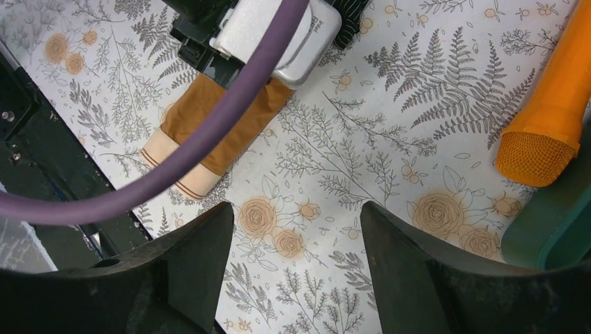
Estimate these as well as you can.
### So in this frame, is the brown fabric seen at (x=189, y=111) off to the right or the left of the gripper? Return JSON.
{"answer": "left"}

### the move from the brown fabric seen at (x=189, y=111) to the green tray seen at (x=546, y=238) in camera left/right, up/down, forward/back? Measure in millimetres. Positive means right and down and forward. Return JSON.
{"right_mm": 257, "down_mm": 100, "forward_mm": -125}

